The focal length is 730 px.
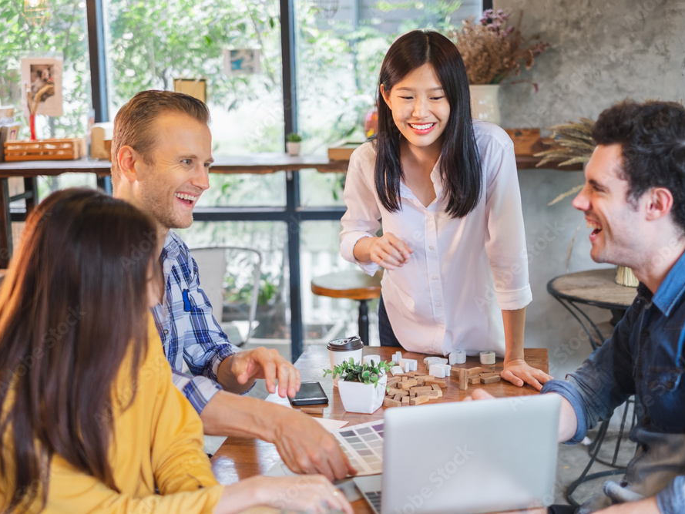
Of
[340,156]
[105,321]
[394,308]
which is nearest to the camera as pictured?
[105,321]

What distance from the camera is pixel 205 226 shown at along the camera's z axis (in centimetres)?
405

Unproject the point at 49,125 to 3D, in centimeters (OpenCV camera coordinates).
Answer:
(-161, -72, 402)

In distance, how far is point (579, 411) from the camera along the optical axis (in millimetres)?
1523

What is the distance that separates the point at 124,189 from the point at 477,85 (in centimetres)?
200

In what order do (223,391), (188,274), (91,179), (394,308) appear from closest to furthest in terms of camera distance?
(223,391) → (188,274) → (394,308) → (91,179)

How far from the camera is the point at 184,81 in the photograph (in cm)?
367

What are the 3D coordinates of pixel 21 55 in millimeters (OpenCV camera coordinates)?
(-1726, -1083, 3936)

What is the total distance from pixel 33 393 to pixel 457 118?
1254mm

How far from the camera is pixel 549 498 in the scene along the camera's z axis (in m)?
1.22

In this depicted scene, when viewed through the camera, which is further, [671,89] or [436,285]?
[671,89]

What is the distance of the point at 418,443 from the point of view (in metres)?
1.10

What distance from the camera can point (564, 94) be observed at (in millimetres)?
3417

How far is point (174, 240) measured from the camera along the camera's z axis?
1.83 meters

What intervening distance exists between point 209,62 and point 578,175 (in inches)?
78.3

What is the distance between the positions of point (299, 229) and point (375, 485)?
277 cm

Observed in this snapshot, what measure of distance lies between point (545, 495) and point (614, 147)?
2.08ft

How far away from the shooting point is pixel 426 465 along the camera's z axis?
112 cm

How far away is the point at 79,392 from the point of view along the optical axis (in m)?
1.10

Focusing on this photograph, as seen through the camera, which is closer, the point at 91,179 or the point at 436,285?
the point at 436,285

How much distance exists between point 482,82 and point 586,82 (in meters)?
0.49

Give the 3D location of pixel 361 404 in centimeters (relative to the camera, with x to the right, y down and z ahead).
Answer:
(4, 32, 160)

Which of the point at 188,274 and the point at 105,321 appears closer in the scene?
the point at 105,321
